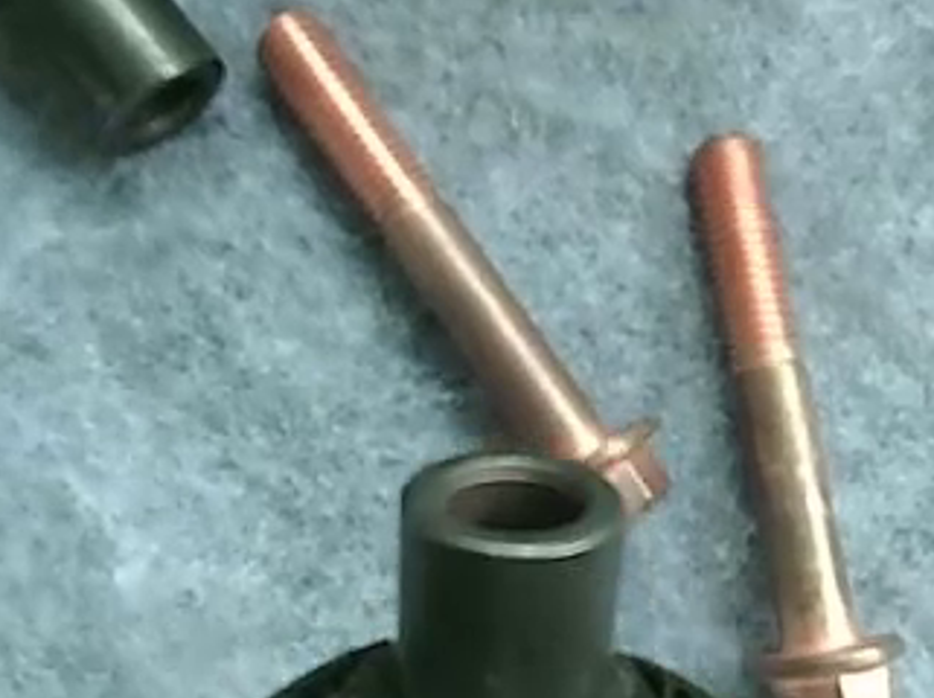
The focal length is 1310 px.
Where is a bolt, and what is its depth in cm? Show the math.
Location: (539, 405)
Edges: (262, 40), (646, 507)
Size in pixels = √((646 − 262)² + (507 − 40)²) = 605 px
Real size ≈ 7.5 cm
Distance from the camera = focal length × real size ÷ size in pixels = 1310 × 7.5 ÷ 605 = 16.2 cm
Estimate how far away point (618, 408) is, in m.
0.171
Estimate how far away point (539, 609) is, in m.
0.101
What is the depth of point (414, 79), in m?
0.169
